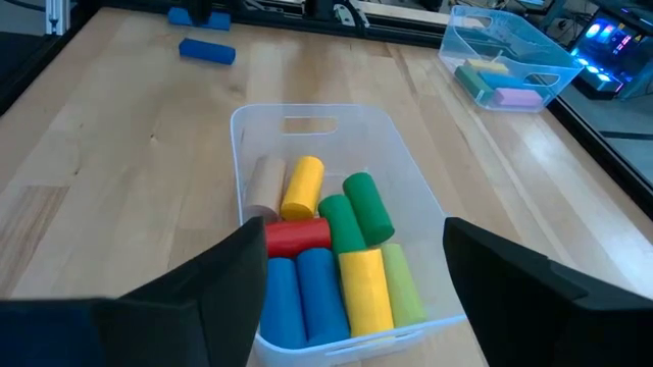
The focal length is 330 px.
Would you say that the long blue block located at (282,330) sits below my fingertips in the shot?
Yes.
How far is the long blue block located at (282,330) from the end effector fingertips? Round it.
Close to 5 in.
